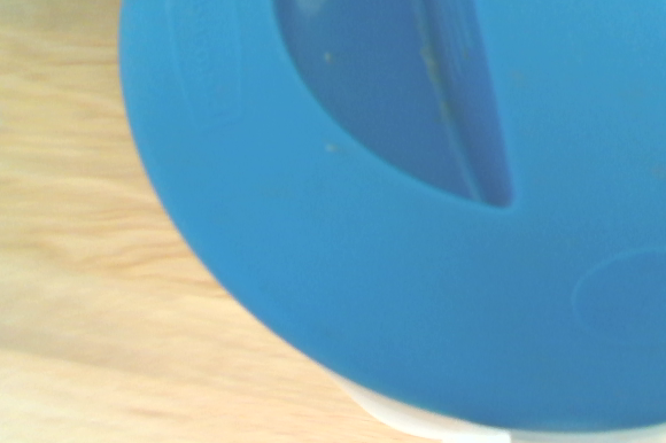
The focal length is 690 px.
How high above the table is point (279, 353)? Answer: Its height is 0.0 in.
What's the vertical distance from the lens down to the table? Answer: The camera is at 16.1 in.
